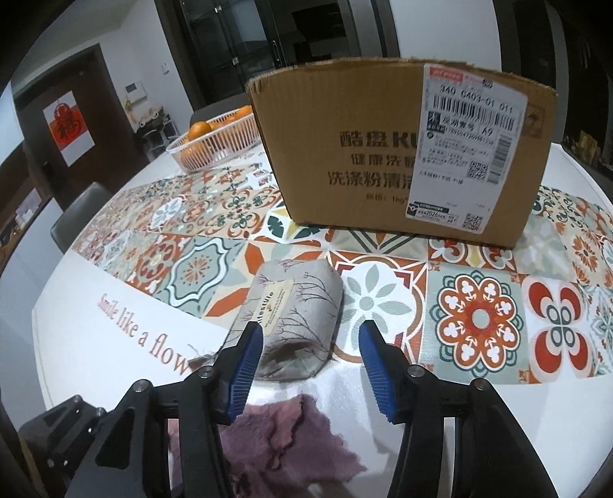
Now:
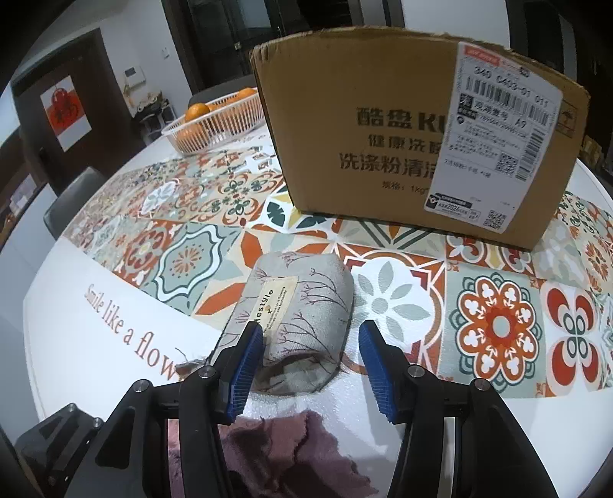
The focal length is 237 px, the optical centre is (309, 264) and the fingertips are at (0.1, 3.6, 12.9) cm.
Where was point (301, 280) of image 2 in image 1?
[296, 283]
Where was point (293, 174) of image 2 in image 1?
[288, 192]
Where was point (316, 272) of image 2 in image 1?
[309, 275]
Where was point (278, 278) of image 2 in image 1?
[278, 282]
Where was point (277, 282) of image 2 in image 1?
[277, 285]
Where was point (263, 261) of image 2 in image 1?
[265, 268]
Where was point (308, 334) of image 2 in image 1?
[301, 326]
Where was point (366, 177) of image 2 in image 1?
[351, 191]
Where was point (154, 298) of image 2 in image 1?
[167, 304]
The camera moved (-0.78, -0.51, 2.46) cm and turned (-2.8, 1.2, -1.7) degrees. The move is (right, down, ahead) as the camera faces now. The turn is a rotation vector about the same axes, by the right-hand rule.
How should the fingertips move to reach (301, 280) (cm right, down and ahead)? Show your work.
In image 1: (296, 283)
Lens distortion: small
Without the rotation = (296, 283) rotated by (2.8, -1.2, 1.7) degrees = (291, 271)
Disparity in x = 291 - 301 = -10 px
Pixels from centre = 291 - 309 = -18 px
Depth = (focal length · move right - pixels from centre · move ahead) / disparity = (237 · (-0.78) - (-18) · 2.46) / (-10) = (-184.86 - (-44.28)) / (-10) = -140.58 / (-10) = 14.1 cm
Right of the camera = (x - centre x) · depth / focal length = (301 - 309) · 14.1 / 237 = -0.5 cm
Down from the camera = (y - centre y) · depth / focal length = (280 - 264) · 14.1 / 237 = 1.0 cm
Offset = (right, down, depth) - fingertips = (-0.5, 1.0, 14.1) - (0.1, 3.6, 12.9) = (-0.6, -2.6, 1.2) cm
Would the fingertips close on that exact spot? no
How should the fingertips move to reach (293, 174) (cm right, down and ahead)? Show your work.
In image 1: (288, 192)
Lens distortion: small
Without the rotation = (288, 192) rotated by (2.8, -1.2, 1.7) degrees = (285, 178)
Disparity in x = 285 - 293 = -8 px, too small to triangulate
Depth by eye ≈ 18.0 cm
Right of the camera ≈ -1.3 cm
Down from the camera ≈ -7.1 cm
Offset = (right, down, depth) - fingertips = (-1.3, -7.1, 18.0) - (0.1, 3.6, 12.9) = (-1.4, -10.7, 5.1) cm
Would the fingertips close on that exact spot? no
